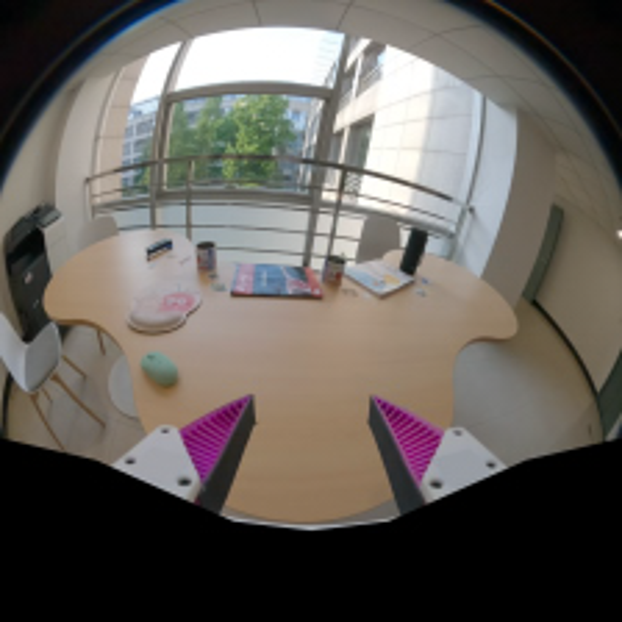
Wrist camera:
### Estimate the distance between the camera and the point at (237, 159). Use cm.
166.1

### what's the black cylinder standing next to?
It's standing next to the white book or magazine on the right side of the table.

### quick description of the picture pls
A fisheye view of an open gripper with magenta ribbed pads in front of a curvy light wood table holding a few small items, with a railing and large window behind it.

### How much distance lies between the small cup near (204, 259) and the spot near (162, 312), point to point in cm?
26.9

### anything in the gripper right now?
No, it's empty and open

